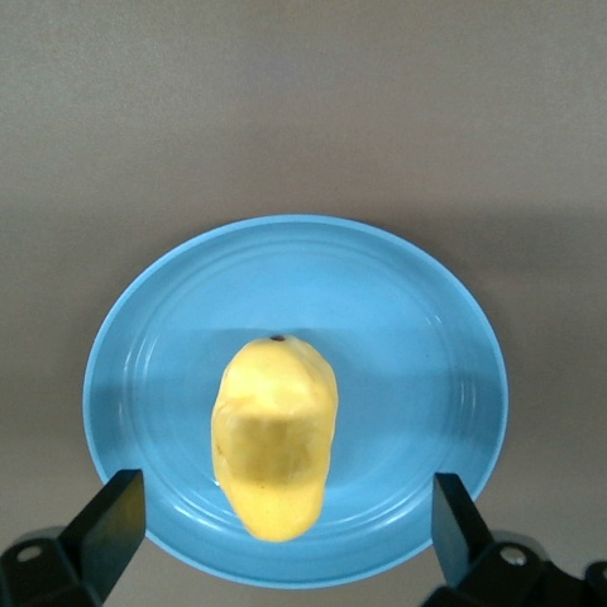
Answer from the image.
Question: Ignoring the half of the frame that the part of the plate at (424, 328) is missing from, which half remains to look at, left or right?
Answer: Right

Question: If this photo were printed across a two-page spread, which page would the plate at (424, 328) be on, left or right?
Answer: Right

